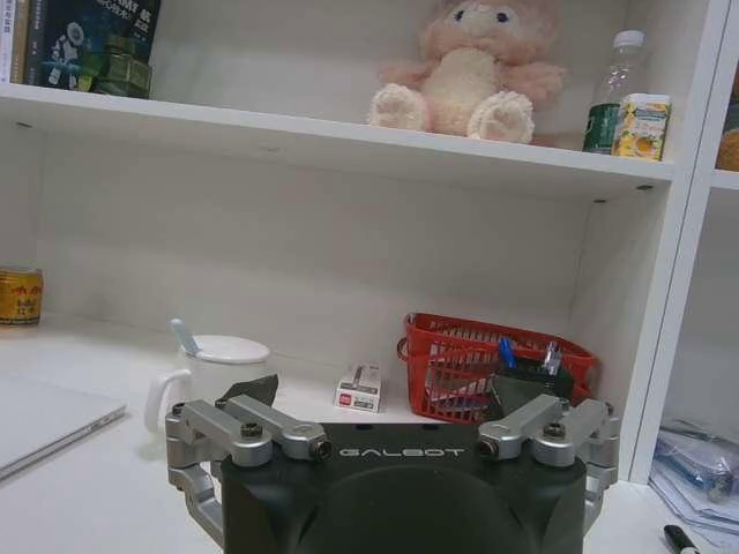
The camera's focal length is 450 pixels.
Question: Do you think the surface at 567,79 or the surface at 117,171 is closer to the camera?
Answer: the surface at 567,79

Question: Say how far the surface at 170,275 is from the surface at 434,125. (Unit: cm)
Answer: 53 centimeters

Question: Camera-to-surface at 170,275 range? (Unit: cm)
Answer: 81 centimeters

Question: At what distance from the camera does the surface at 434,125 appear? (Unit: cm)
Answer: 59 centimeters

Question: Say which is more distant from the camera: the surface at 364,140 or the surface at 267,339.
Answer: the surface at 267,339

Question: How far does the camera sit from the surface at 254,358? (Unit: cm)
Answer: 42 centimeters

